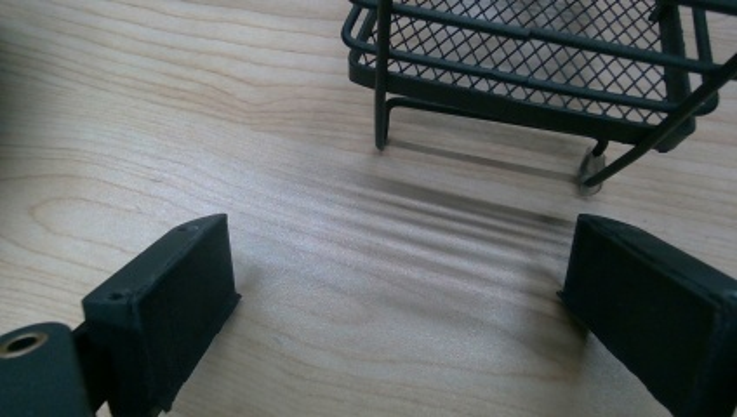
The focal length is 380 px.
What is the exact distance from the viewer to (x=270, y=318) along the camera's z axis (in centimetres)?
9.5

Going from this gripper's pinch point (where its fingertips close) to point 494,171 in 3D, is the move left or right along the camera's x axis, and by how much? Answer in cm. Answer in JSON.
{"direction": "right", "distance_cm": 3.0}

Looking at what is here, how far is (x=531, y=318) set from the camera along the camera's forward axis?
9.5 centimetres

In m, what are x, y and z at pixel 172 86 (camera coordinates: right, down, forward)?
(-0.069, -0.044, 0.133)

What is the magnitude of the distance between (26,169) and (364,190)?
10.5cm

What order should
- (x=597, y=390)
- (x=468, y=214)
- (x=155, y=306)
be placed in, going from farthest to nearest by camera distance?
(x=468, y=214) → (x=597, y=390) → (x=155, y=306)

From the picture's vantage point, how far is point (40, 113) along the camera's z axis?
12.7 cm

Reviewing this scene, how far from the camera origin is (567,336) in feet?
0.30

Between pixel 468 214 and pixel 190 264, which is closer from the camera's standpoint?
pixel 190 264

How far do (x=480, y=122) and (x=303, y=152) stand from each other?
59 millimetres

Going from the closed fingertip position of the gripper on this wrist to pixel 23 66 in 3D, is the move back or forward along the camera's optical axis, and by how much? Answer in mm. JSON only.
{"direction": "forward", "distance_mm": 25}

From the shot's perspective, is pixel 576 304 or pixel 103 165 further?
pixel 103 165

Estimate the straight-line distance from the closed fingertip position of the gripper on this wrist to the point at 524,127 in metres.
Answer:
0.06

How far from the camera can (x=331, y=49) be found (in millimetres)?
142

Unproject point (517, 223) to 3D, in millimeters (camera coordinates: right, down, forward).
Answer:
(43, 4, 107)

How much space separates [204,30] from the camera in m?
0.15

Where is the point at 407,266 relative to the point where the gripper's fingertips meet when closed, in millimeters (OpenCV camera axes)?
(2, 7, -11)

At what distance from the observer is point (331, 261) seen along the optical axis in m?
0.10

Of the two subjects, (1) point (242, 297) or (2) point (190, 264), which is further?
(1) point (242, 297)

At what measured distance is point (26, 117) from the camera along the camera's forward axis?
0.13 meters

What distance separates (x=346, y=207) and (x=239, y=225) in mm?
31

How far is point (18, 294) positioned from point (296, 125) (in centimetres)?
8.8

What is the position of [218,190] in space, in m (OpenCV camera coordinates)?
(-0.044, -0.006, 0.113)

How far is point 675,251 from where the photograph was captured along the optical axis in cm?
6.9

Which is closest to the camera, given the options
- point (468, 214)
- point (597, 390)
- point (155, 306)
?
point (155, 306)

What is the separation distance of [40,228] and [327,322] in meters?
0.09

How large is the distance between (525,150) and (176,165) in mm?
110
